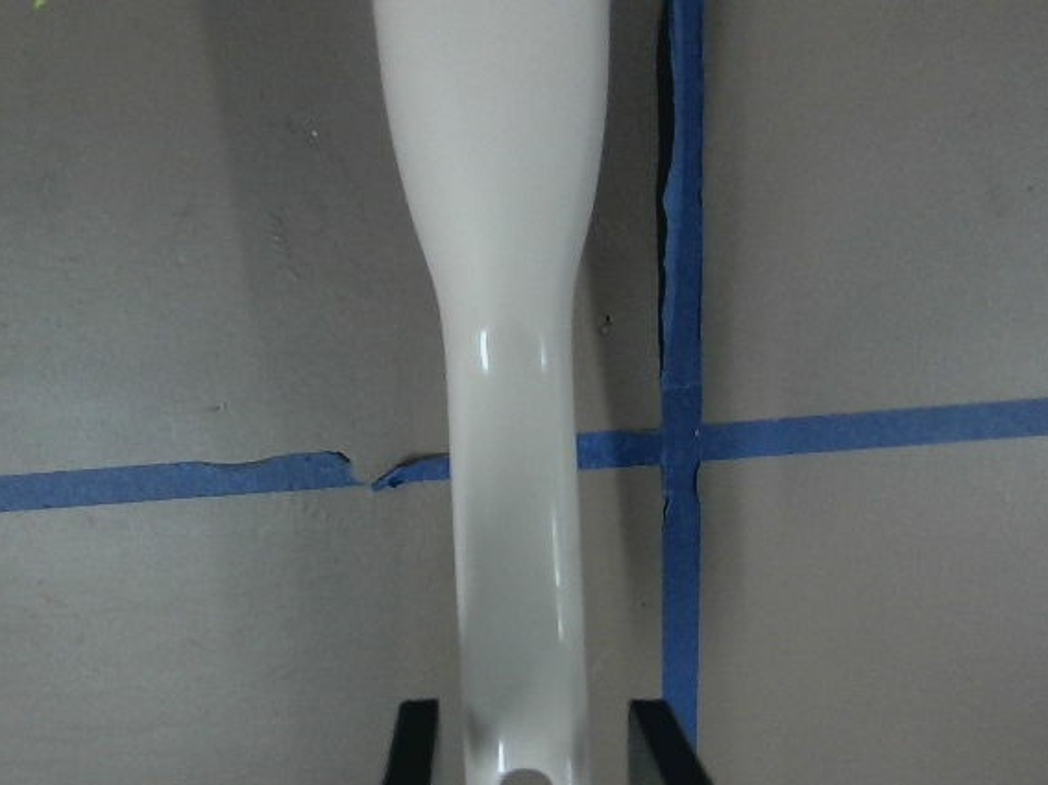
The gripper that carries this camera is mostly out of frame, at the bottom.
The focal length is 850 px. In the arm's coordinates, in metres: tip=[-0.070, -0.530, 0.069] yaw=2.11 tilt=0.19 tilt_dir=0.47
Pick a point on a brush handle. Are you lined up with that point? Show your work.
Brush handle: pixel (494, 82)
Where the gripper would land: (536, 758)
Gap right in the image ≈ -0.007 m
Gap up in the image ≈ 0.119 m
Image right, in the arm's axes = (cos(yaw), sin(yaw)) = (cos(2.11), sin(2.11)) = (-0.513, 0.858)
Image up, in the arm's axes = (-sin(yaw), cos(yaw)) = (-0.858, -0.513)
Move = gap right * image right + gap up * image up = -0.007 * (-0.513, 0.858) + 0.119 * (-0.858, -0.513) = (-0.099, -0.067) m
Target = tip + move = (-0.070, -0.530) + (-0.099, -0.067) = (-0.169, -0.597) m
Distance to move = sqrt((-0.099)^2 + (-0.067)^2) = 0.120 m
Lined up (within 0.02 m)? 0.120 >= 0.02, so no
